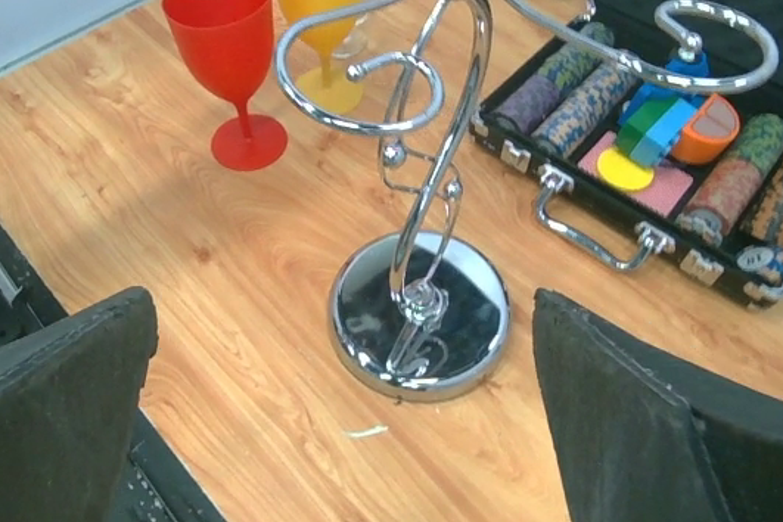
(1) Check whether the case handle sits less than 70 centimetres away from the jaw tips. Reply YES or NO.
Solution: YES
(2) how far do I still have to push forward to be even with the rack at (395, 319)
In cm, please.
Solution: 17.9 centimetres
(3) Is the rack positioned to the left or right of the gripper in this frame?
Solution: right
